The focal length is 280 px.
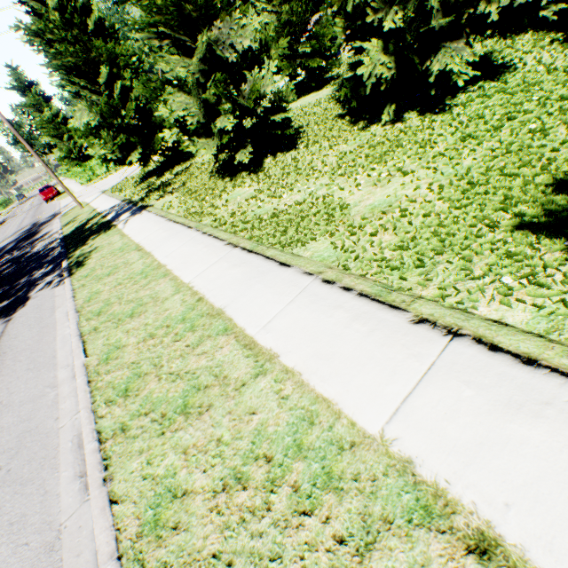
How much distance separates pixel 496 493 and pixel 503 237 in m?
2.65

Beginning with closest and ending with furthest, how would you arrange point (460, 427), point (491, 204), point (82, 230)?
point (460, 427) → point (491, 204) → point (82, 230)

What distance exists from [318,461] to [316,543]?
0.47 meters

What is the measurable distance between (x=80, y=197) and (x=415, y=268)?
1133 inches

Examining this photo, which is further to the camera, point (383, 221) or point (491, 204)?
point (383, 221)

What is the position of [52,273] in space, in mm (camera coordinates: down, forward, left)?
(-338, 9414, 7664)

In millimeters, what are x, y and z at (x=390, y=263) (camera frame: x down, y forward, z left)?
(-259, 3527, -1317)

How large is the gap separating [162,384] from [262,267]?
2156 millimetres

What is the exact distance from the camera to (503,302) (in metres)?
2.61

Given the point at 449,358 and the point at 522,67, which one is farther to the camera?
the point at 522,67

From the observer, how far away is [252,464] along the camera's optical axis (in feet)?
7.55

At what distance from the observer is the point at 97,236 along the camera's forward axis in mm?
10523

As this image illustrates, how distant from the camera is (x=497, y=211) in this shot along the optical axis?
11.6 ft

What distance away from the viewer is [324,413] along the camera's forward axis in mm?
2395

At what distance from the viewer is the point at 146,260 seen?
6.70 metres

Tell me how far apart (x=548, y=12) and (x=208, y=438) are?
10613 mm

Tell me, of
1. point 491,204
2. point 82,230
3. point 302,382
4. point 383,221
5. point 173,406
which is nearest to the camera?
point 302,382

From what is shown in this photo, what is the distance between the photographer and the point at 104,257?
8156mm

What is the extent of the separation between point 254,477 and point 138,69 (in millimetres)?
18808

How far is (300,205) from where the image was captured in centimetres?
596

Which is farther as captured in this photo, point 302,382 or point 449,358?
point 302,382

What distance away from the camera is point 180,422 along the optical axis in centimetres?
287

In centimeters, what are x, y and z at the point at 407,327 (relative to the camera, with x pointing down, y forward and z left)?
(41, 272, -119)
